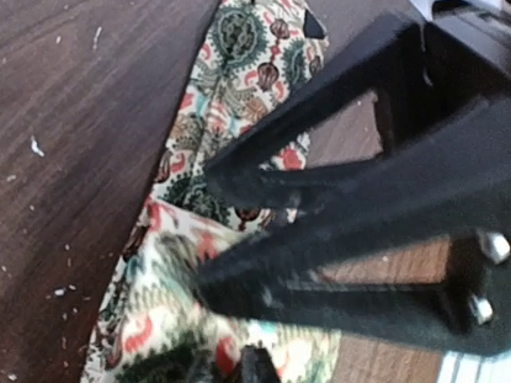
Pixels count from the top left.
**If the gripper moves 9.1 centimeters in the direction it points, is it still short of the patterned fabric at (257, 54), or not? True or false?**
True

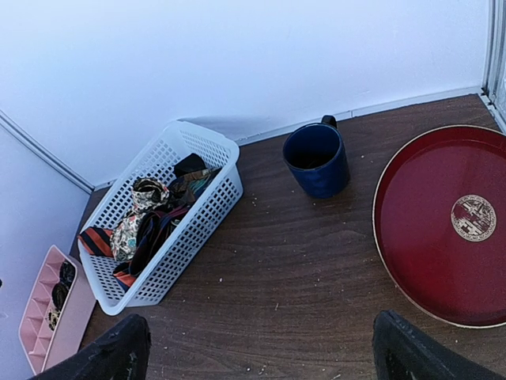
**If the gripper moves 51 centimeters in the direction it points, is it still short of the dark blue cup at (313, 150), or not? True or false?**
False

